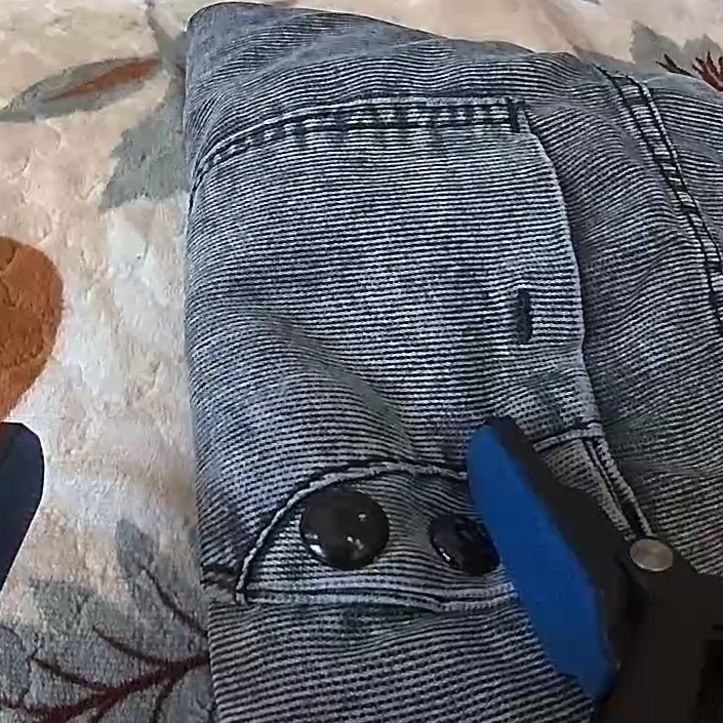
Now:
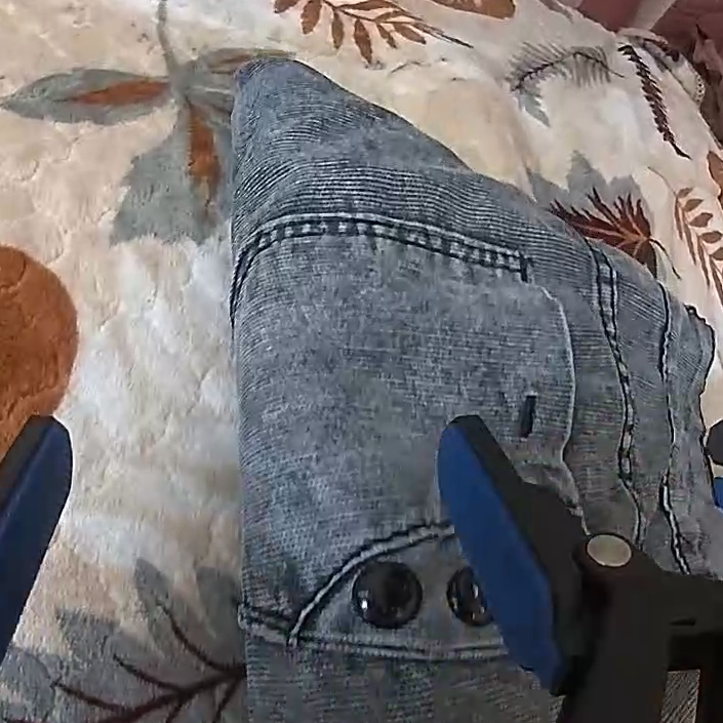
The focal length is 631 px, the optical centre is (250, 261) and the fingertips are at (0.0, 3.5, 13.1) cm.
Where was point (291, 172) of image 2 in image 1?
[221, 103]
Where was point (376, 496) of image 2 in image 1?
[326, 422]
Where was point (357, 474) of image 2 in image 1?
[302, 399]
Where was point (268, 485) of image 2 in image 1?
[206, 425]
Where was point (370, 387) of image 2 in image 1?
[310, 312]
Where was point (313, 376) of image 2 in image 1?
[241, 306]
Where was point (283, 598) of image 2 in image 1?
[228, 548]
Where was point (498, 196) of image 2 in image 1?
[466, 51]
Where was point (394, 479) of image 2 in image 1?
[348, 405]
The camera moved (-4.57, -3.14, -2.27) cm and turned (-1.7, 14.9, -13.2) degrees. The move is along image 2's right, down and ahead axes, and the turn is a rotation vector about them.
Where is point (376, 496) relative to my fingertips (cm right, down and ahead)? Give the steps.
In image 1: (326, 422)
Lens distortion: noticeable, but triangulation still works here
With the camera's turn undone = (326, 422) rotated by (1.7, -14.9, 13.2) degrees = (125, 398)
Disparity in x = 125 - 376 = -251 px
Pixels from centre = 125 - 250 = -125 px
Depth = (focal length * move right - pixels from centre * move ahead) / disparity = (631 * (-4.57) - (-125) * (-2.27)) / (-251) = (-2883.67 - 283.75) / (-251) = -3167.42 / (-251) = 12.6 cm
Right of the camera ≈ 2.7 cm
Down from the camera ≈ 5.0 cm
Offset = (right, down, depth) - fingertips = (2.7, 5.0, 12.6) - (0.0, 3.5, 13.1) = (2.7, 1.5, -0.5) cm
If I closed now, would that point be between the fingertips? maybe
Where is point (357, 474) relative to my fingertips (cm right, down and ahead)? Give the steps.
In image 1: (302, 399)
Lens distortion: small
With the camera's turn undone = (302, 399) rotated by (1.7, -14.9, 13.2) degrees = (107, 371)
Disparity in x = 107 - 357 = -250 px
Pixels from centre = 107 - 250 = -143 px
Depth = (focal length * move right - pixels from centre * move ahead) / disparity = (631 * (-4.57) - (-143) * (-2.27)) / (-250) = (-2883.67 - 324.61) / (-250) = -3208.28 / (-250) = 12.8 cm
Right of the camera ≈ 2.3 cm
Down from the camera ≈ 4.5 cm
Offset = (right, down, depth) - fingertips = (2.3, 4.5, 12.8) - (0.0, 3.5, 13.1) = (2.3, 1.0, -0.3) cm
If I closed now, would that point be between the fingertips? maybe
